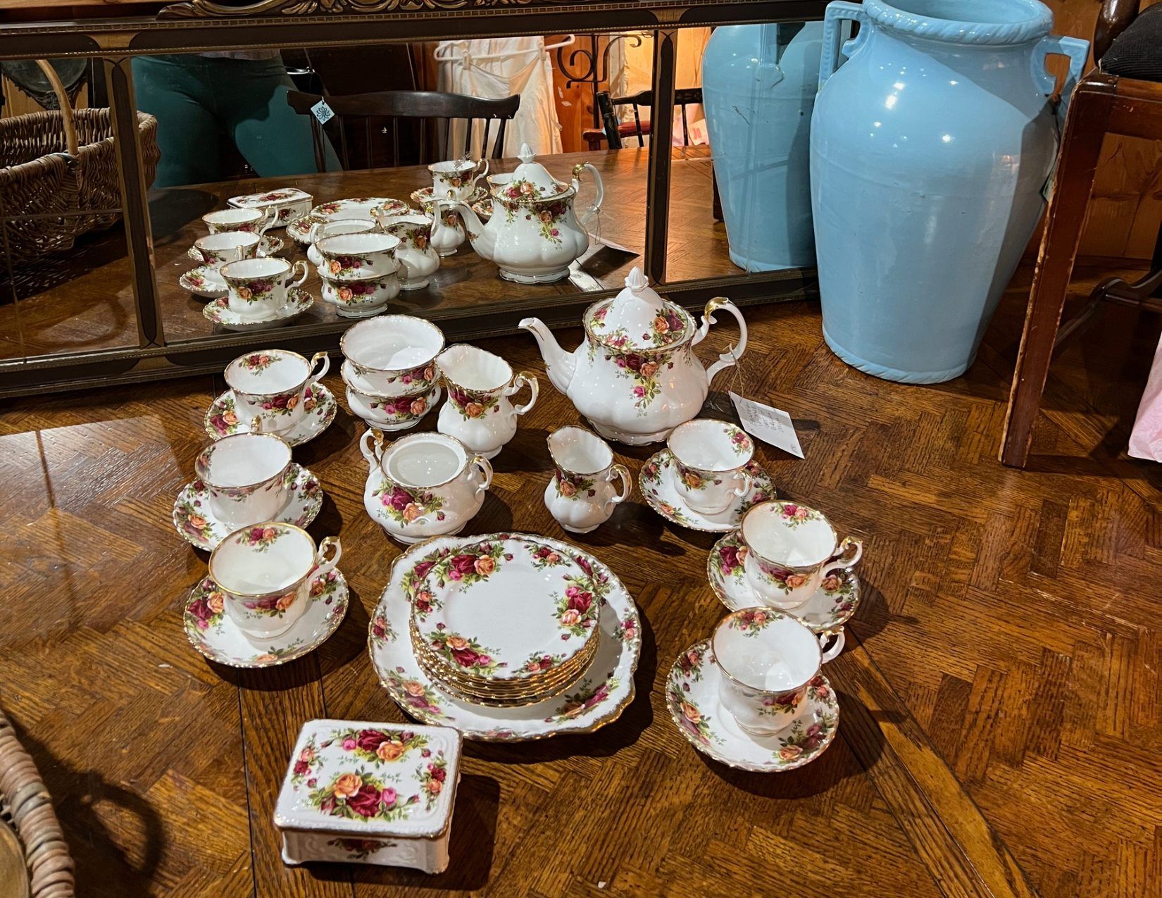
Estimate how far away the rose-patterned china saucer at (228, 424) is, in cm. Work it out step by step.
Edge pixels: (204, 422), (337, 412)
True size: about 21.0 cm
Size in the image = sqrt((337 - 204)^2 + (422 - 412)^2) = 133 px
Focal length: about 1050 px
Depth = focal length * true size / size in the image = 1050 * 21.0 / 133 = 165.8 cm
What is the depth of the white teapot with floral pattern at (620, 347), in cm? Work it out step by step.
Edge pixels: (566, 397), (732, 302)
True size: about 28.3 cm
Size in the image = sqrt((732 - 566)^2 + (397 - 302)^2) = 191 px
Depth = focal length * true size / size in the image = 1050 * 28.3 / 191 = 155.6 cm
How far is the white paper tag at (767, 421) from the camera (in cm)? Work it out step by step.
Edge pixels: (729, 393), (804, 457)
True size: about 16.0 cm
Size in the image = sqrt((804 - 729)^2 + (457 - 393)^2) = 99 px
Depth = focal length * true size / size in the image = 1050 * 16.0 / 99 = 169.7 cm
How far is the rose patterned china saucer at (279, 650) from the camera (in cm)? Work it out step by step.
Edge pixels: (183, 622), (346, 611)
True size: about 19.1 cm
Size in the image = sqrt((346 - 183)^2 + (622 - 611)^2) = 163 px
Depth = focal length * true size / size in the image = 1050 * 19.1 / 163 = 123.0 cm
